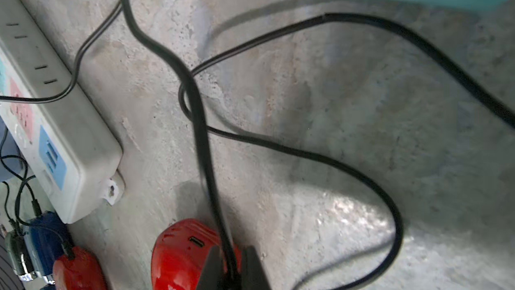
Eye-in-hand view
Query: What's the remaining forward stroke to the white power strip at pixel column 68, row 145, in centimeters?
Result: That'd be 7.6 centimeters.
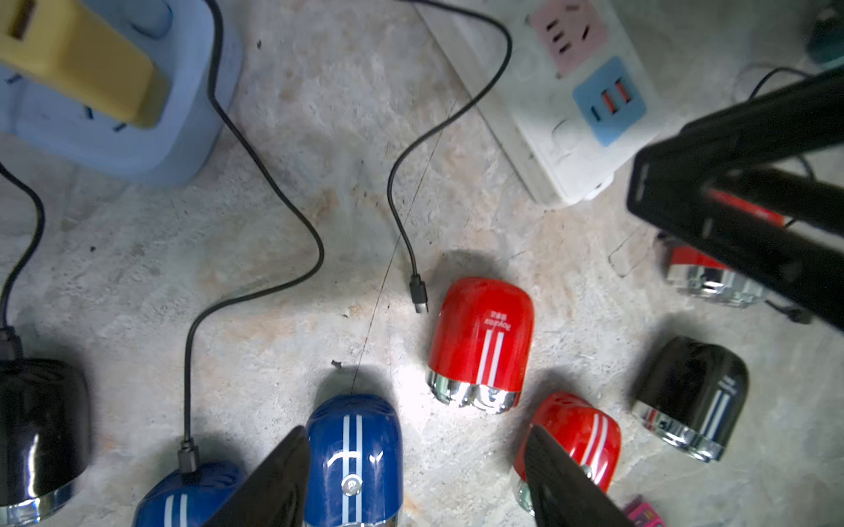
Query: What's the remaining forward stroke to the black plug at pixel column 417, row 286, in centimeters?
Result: That'd be 9.2 centimeters.
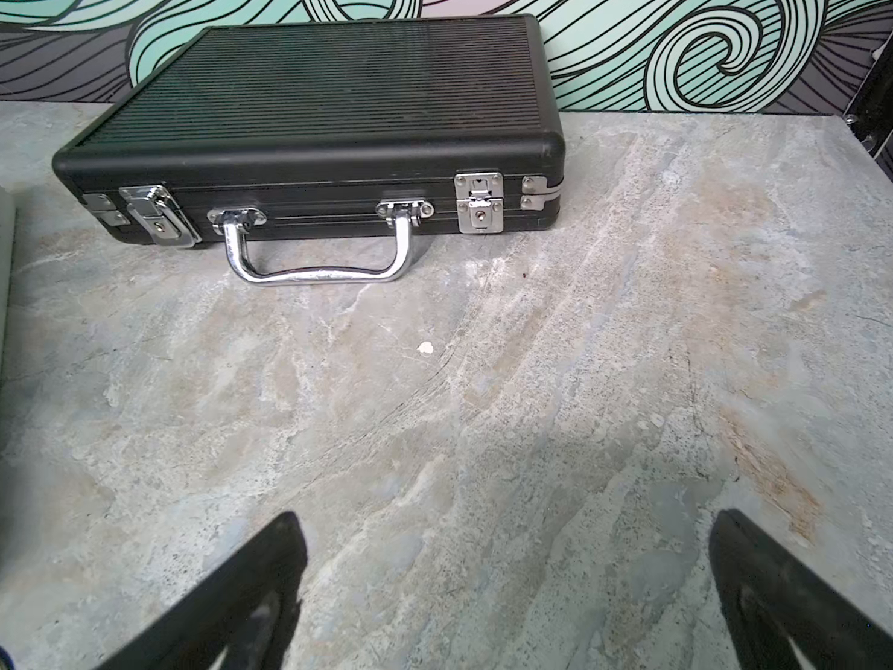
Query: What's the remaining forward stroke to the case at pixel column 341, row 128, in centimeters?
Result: That'd be 20.3 centimeters.
